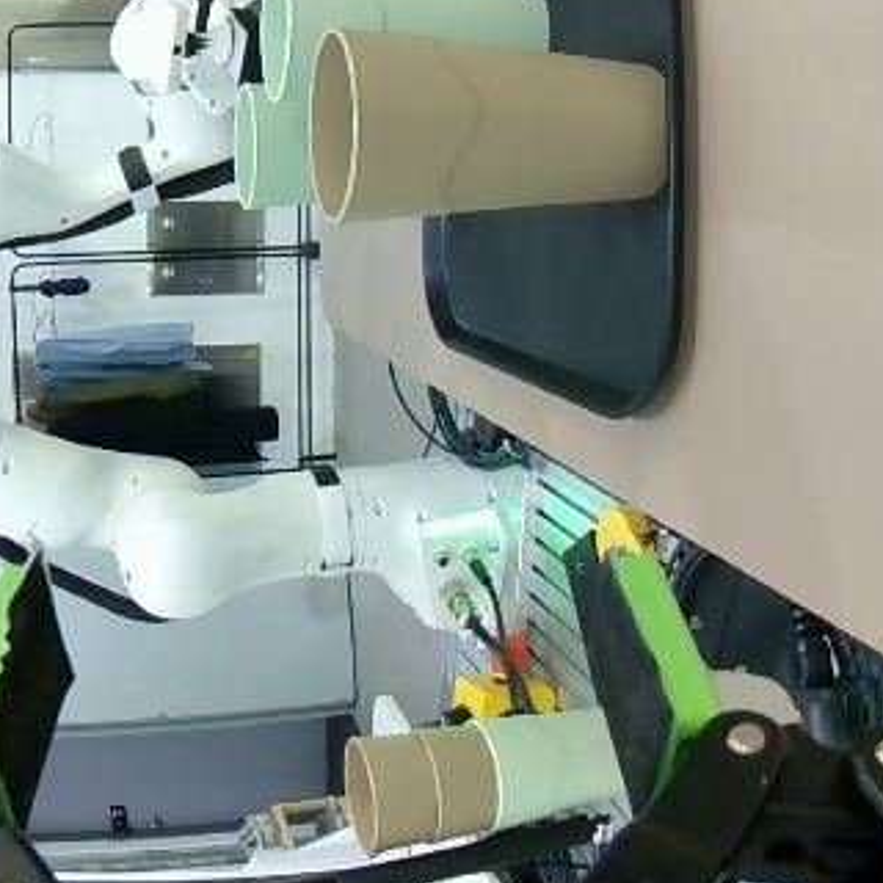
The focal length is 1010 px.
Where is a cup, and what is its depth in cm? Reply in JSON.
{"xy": [431, 125], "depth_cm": 40.3}
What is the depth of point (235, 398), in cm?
453.1
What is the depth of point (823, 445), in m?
0.347
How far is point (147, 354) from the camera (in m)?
4.437
